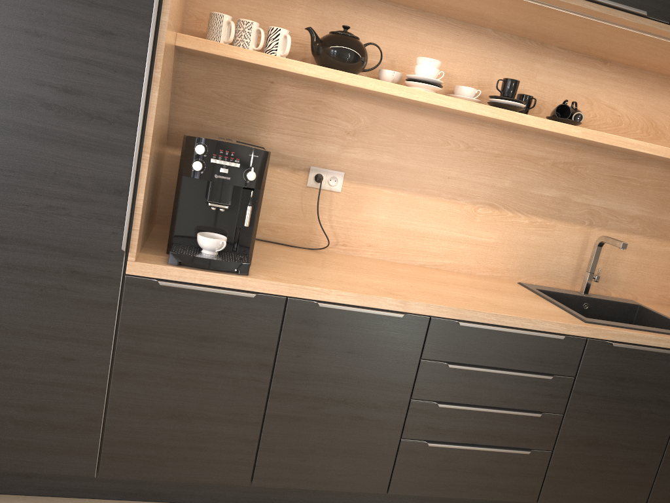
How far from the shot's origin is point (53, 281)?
1.71 metres

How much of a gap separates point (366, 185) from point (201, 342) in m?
0.99

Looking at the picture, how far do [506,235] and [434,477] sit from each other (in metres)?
1.10

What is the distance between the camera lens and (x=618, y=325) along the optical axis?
2.20 metres

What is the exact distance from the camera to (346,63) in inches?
81.6

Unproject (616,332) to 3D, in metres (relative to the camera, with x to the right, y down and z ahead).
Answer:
(1.04, 0.30, 2.14)

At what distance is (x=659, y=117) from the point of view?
103 inches

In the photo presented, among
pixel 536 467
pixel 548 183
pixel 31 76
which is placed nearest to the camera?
pixel 31 76

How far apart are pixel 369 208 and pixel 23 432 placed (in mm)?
1491

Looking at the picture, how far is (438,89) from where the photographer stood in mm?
2166

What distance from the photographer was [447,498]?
2.23 metres

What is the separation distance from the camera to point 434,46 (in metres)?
2.35

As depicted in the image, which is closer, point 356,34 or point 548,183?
point 356,34

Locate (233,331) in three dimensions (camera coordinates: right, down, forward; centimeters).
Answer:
(-32, 25, 185)

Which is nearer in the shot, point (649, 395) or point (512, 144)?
point (649, 395)

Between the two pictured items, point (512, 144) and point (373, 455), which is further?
point (512, 144)

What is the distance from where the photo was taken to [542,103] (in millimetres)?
2500

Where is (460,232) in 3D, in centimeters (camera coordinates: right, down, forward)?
(55, -8, 257)

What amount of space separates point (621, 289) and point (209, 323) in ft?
6.65

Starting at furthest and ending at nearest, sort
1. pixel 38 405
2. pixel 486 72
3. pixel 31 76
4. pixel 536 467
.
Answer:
pixel 486 72, pixel 536 467, pixel 38 405, pixel 31 76

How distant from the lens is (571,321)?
2125 millimetres

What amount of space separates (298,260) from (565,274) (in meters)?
1.33

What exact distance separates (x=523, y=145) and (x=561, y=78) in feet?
1.05
